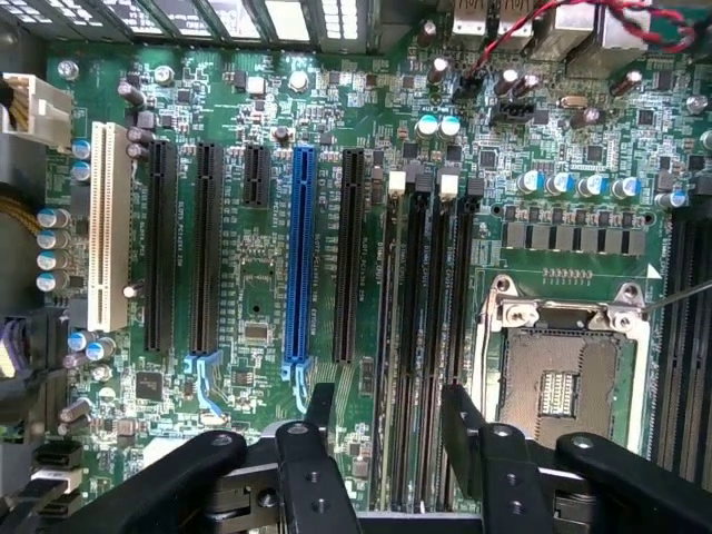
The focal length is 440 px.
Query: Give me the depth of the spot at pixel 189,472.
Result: about 8.6 centimeters
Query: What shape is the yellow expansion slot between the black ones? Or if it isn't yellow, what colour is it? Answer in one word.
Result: Blue
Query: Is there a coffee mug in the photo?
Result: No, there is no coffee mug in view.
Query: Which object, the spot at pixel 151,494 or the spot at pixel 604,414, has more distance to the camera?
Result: the spot at pixel 604,414
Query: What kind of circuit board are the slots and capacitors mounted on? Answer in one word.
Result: Motherboard
